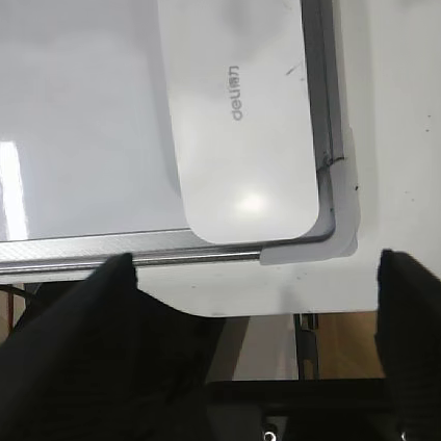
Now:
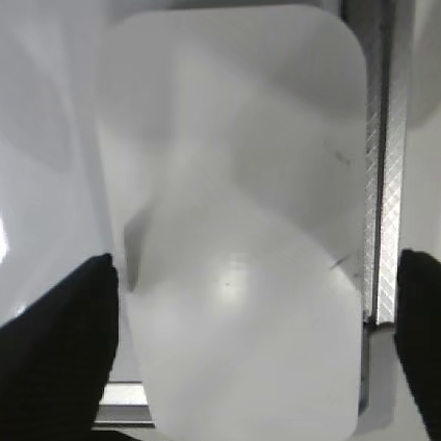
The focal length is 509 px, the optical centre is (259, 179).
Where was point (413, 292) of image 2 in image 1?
on the gripper
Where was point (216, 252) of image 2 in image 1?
[219, 68]
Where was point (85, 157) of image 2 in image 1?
[146, 60]
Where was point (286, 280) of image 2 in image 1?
[260, 83]
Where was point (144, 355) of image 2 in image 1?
[177, 152]
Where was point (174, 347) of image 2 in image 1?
[196, 143]
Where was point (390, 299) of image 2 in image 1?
[341, 141]
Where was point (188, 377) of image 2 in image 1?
[205, 168]
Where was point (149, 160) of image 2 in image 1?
[182, 16]
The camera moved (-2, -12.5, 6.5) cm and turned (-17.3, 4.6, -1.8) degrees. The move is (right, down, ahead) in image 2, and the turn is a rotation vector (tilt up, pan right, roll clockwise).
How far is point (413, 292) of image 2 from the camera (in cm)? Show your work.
In image 1: it moves with the camera, so can't triangulate
Estimated depth ≈ 10.8 cm
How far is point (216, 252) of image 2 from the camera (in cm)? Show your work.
In image 1: (219, 68)
Lens distortion: small
Corrected for the turn = (219, 68) rotated by (17.3, -4.6, 1.8) degrees = (176, -115)
Shift in y = -115 − 252 = -367 px
Pixels from centre = -115 − 179 = -294 px
Depth = (focal length × move down − pixels from centre × move ahead) ÷ shift = (509 × (-12.5) − (-294) × 6.5) ÷ (-367) = (-6362.5 − (-1911)) ÷ (-367) = -4451.5 ÷ (-367) = 12.1 cm
